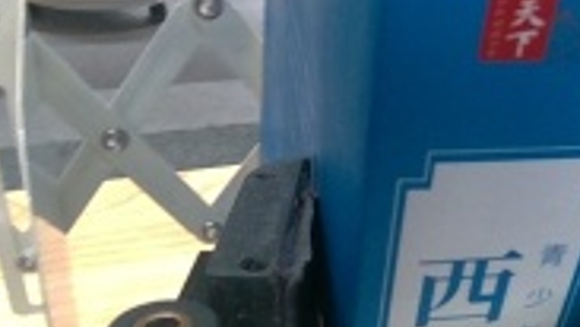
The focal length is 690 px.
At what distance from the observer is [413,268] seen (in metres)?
0.069

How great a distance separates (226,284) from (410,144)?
0.083 ft

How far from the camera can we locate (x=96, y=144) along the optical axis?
0.825ft

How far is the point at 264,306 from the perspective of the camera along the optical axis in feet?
0.238

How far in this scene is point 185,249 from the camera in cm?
34.8

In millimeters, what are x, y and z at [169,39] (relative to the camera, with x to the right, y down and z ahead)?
(-40, -41, 236)

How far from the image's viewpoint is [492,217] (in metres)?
0.066

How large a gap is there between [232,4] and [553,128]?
0.184 metres

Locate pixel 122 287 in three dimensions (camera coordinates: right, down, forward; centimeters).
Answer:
(-7.7, 5.7, 32.6)

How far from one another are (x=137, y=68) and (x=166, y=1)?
6.168ft

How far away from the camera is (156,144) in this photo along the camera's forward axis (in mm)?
1527

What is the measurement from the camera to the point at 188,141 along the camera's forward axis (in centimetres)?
153.6

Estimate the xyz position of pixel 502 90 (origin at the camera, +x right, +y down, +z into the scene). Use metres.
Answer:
(0.019, -0.006, 0.059)

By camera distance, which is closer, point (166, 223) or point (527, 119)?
point (527, 119)

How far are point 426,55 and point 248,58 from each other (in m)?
0.193

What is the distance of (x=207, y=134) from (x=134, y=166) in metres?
1.309

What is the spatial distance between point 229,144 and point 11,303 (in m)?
1.261

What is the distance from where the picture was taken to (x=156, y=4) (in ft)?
6.631

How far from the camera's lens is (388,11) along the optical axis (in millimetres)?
55

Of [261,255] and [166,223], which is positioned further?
[166,223]

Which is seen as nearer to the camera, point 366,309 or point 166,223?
point 366,309
